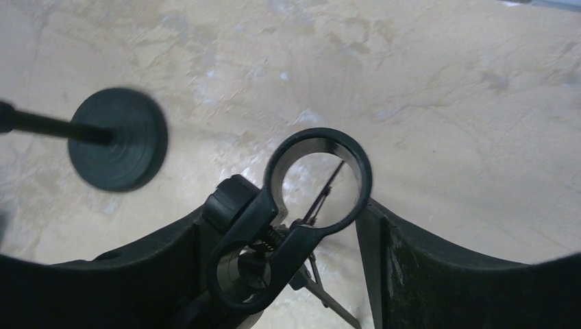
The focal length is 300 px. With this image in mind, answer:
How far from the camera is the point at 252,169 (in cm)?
28.4

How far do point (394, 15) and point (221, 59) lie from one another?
169 mm

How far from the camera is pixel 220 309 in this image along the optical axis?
9.7cm

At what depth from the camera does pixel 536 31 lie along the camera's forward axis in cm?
24.6

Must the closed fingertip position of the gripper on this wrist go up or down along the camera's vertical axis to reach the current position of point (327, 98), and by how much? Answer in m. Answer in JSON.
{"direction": "up", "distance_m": 0.081}

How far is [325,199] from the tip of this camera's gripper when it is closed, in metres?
0.12

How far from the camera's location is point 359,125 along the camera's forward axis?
0.878 ft

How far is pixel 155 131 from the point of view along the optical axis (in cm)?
29.1

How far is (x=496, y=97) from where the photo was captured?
0.25m

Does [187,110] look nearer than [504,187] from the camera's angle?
No

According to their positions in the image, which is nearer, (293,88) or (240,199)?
(240,199)

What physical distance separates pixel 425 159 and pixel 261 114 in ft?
0.50

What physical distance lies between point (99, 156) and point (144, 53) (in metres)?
0.12

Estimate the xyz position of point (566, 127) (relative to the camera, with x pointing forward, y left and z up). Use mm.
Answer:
(238, -219, 34)

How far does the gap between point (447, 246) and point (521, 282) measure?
4.1 centimetres

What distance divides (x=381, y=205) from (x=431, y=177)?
0.501 ft

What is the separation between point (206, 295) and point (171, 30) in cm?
29.6

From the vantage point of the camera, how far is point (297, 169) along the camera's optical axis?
276mm

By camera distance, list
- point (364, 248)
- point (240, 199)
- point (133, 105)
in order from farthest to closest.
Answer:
point (133, 105), point (364, 248), point (240, 199)

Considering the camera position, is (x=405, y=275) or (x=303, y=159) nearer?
(x=405, y=275)

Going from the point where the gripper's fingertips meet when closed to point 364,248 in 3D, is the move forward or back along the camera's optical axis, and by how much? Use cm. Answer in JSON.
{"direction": "back", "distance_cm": 1.9}

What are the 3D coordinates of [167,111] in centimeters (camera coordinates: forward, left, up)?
(30.3, 13.2, 5.9)

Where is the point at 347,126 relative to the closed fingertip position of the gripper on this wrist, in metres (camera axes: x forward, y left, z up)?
(0.120, -0.048, 0.054)

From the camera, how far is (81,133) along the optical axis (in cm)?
25.8

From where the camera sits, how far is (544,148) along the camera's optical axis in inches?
9.44

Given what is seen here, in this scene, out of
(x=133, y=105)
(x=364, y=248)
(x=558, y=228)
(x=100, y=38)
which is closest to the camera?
(x=364, y=248)

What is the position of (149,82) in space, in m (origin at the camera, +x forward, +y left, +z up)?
(0.309, 0.153, 0.091)
